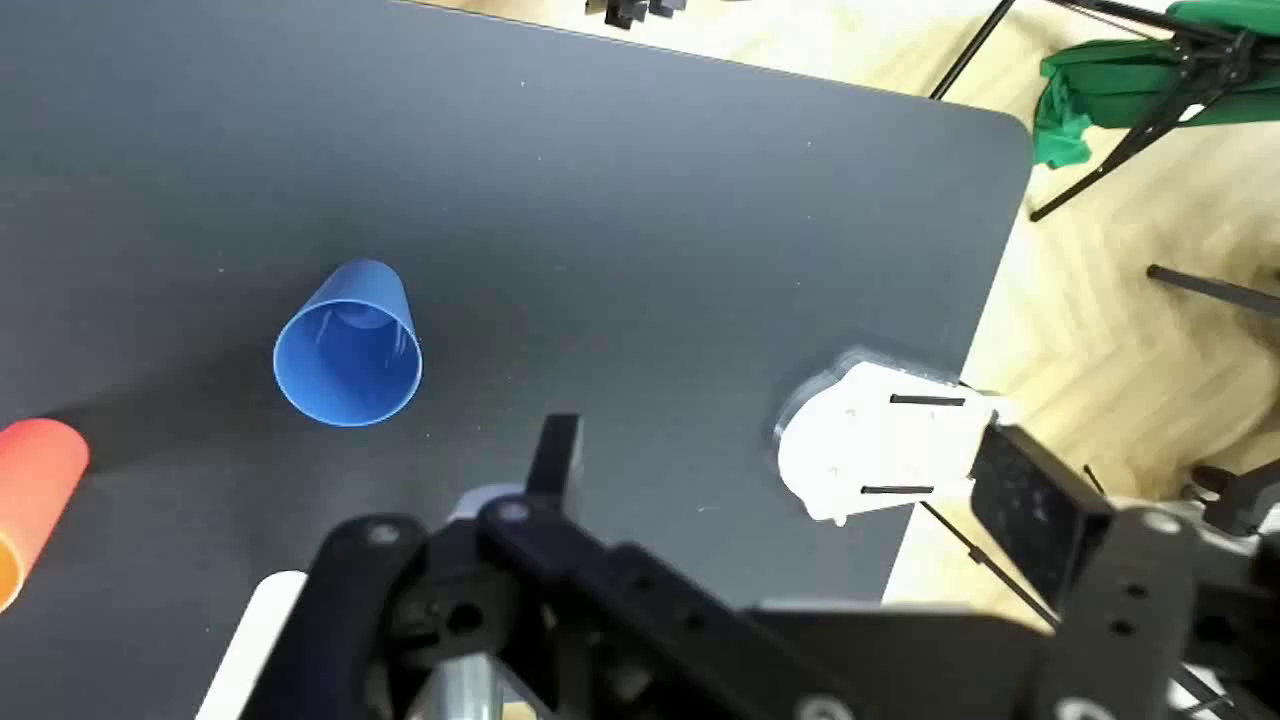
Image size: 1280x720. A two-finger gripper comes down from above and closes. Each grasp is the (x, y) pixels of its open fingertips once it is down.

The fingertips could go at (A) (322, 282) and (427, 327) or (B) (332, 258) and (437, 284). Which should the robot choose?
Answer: A

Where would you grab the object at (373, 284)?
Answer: [[326, 290], [425, 316]]

